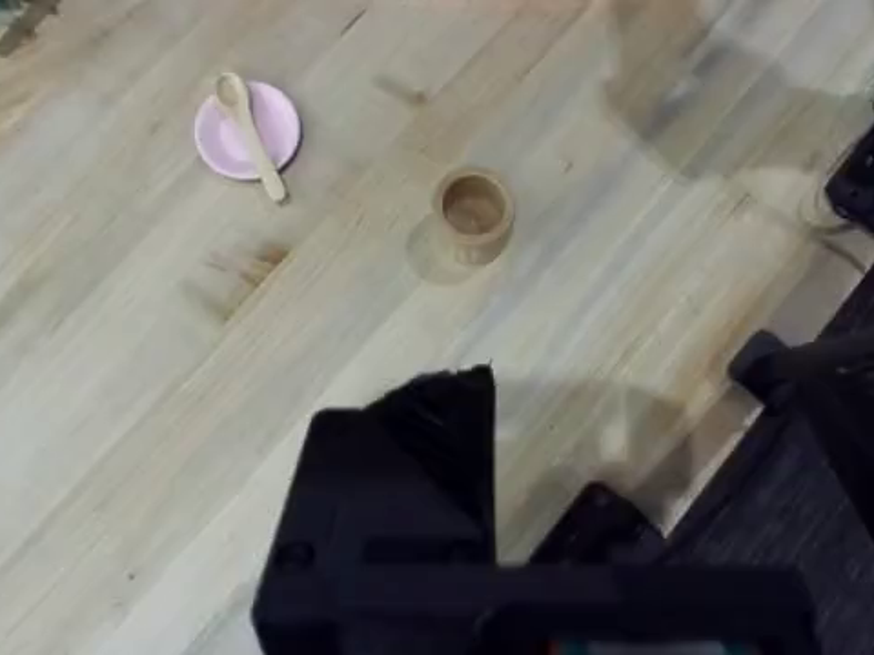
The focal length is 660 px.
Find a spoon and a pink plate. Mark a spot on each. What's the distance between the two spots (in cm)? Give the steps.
Spoon: at (232, 90), depth ≈ 51.1 cm
Pink plate: at (275, 117), depth ≈ 51.5 cm
Offset in the image plane ≈ 3.8 cm
Depth offset = 51.5 - 51.1 = 0.4 cm
Total distance = √(offset in the image plane² + depth offset²) = √(3.8² + 0.4²) = 3.8 cm
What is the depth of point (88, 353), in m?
0.488
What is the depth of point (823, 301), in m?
0.526
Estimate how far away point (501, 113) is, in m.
0.532
